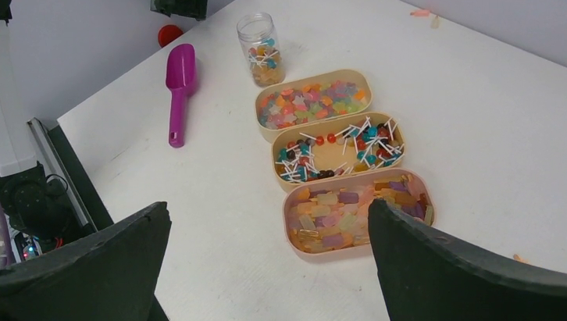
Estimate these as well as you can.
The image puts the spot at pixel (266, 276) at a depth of 44.9 cm.
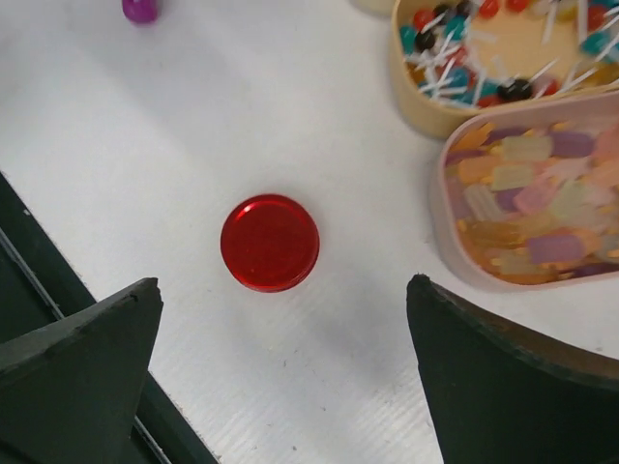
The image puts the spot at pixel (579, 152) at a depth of 26.5 cm.
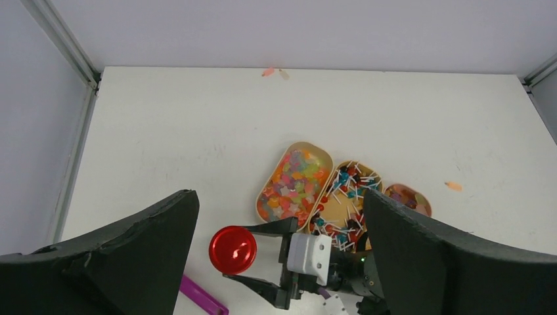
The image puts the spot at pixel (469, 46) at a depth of 70.4 cm.
